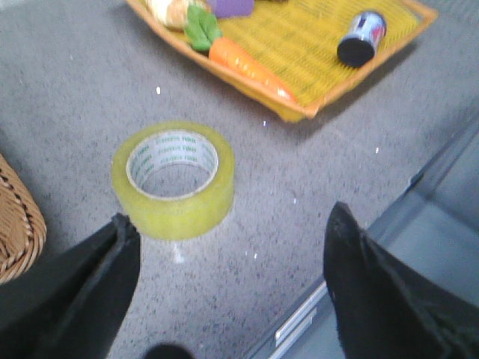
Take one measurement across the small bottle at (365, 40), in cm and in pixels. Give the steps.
Real span ≈ 4.0 cm
Edges: (349, 31), (377, 47)
Span in pixels = sqrt((377 - 349)^2 + (47 - 31)^2) = 32 px
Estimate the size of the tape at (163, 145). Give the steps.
Real span ≈ 10.6 cm
Edges: (111, 180), (233, 180)
Span in pixels = 233 - 111 = 122 px
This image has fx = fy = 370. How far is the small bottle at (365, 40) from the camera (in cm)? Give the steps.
Depth = focal length * real span / span in pixels = 370 * 4.0 / 32 = 46.2 cm
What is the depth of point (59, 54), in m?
0.51
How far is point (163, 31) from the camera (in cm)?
43.9
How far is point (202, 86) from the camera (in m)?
0.47
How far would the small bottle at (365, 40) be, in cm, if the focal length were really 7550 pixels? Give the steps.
Depth = focal length * real span / span in pixels = 7550 * 4.0 / 32 = 943.8 cm
